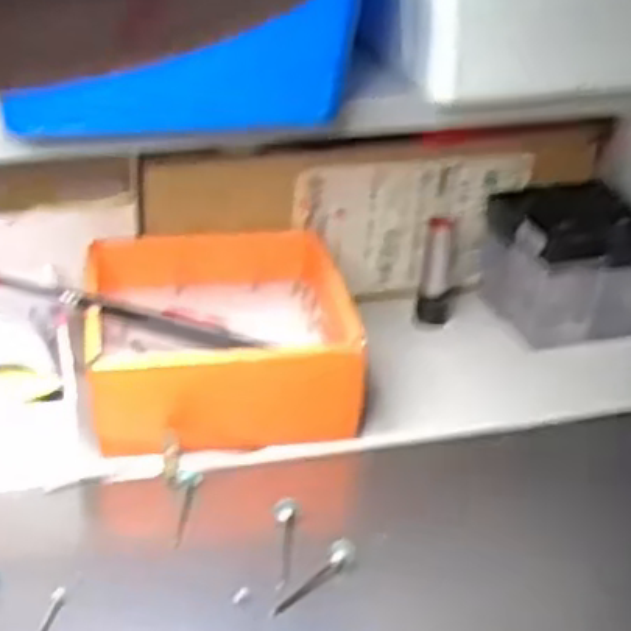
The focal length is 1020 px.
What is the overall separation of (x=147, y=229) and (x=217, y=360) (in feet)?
0.459

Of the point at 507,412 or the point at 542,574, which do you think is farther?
the point at 507,412

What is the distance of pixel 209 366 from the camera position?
17.24 inches

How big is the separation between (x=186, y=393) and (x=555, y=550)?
0.542ft

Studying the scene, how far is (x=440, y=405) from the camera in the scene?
49.6cm

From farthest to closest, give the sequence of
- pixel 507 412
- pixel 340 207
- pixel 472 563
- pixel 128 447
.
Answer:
pixel 340 207 → pixel 507 412 → pixel 128 447 → pixel 472 563

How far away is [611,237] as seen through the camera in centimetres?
52.4

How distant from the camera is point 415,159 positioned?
550 millimetres

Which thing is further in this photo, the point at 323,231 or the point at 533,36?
the point at 323,231

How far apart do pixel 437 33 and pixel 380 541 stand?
8.06 inches

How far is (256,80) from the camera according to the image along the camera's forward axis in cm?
41.3

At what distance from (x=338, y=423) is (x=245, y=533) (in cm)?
7.7

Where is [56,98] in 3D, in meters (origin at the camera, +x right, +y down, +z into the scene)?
(-0.102, -0.085, 0.401)

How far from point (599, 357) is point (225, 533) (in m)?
0.232

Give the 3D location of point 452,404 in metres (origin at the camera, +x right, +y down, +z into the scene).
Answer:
(0.065, 0.043, 0.497)

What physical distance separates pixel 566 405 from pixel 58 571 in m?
0.252

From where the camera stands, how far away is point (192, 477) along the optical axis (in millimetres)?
436

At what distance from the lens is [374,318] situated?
22.28 inches

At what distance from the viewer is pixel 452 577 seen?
39.5cm

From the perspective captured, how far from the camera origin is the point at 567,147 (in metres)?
0.575

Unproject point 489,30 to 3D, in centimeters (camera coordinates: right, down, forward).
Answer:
(6.9, -11.4, 42.9)

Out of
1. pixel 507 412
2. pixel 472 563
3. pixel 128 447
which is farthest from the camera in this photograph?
pixel 507 412

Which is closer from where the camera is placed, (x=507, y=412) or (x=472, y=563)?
(x=472, y=563)
